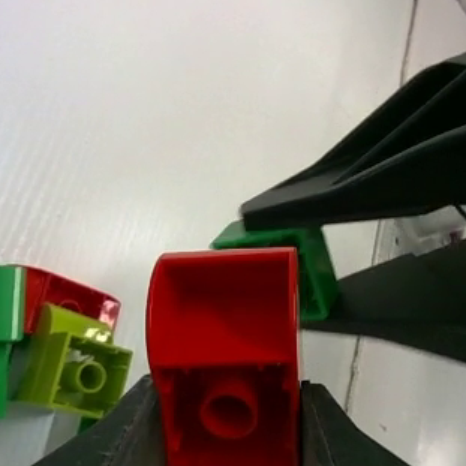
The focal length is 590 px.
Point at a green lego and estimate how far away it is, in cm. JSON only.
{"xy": [75, 373], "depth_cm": 24.3}
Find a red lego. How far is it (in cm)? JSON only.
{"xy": [222, 306], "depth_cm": 13.3}
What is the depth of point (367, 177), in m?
0.150
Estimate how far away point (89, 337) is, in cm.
24.9
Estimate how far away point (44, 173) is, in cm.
30.9
